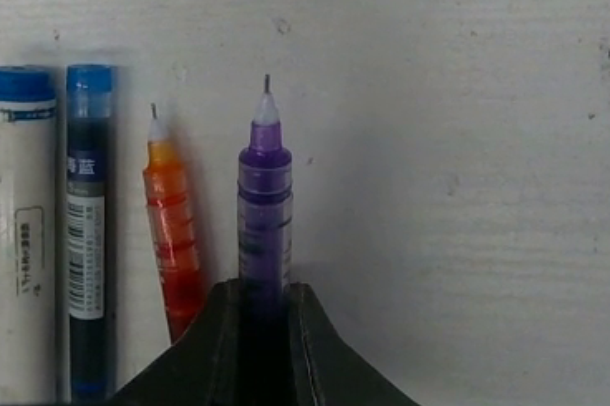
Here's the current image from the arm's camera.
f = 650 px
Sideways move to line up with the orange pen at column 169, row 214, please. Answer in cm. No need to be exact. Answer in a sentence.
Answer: Taken left-right from the claw, the orange pen at column 169, row 214 is located 2 centimeters left.
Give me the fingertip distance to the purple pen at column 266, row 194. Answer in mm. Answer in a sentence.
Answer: The purple pen at column 266, row 194 sits 26 millimeters from the gripper's fingertips.
